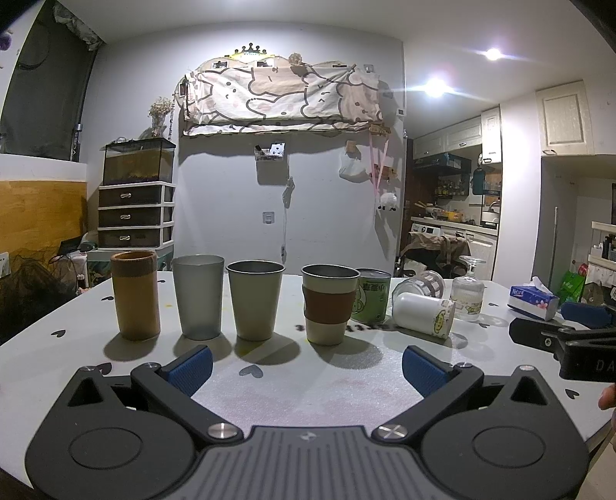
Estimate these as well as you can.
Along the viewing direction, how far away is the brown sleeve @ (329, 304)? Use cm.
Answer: 37 cm
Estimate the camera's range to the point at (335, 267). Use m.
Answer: 0.42 m
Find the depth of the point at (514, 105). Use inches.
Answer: 55 in
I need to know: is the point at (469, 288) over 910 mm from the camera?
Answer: nope
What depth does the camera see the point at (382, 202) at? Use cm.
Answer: 132 cm
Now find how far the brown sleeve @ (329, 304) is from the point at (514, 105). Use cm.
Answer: 224 cm
